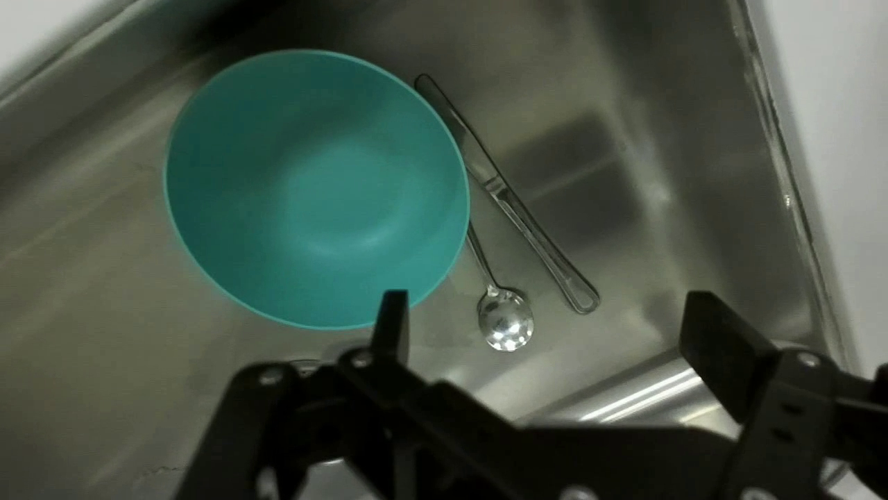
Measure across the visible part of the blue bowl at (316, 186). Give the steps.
Real size ≈ 17.6 cm
Edges: (209, 81), (425, 297)
Size in the image = √((425 - 209)² + (297 - 81)²) = 305 px
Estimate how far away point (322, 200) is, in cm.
36.5
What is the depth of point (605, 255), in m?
0.391
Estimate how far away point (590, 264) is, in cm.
39.4
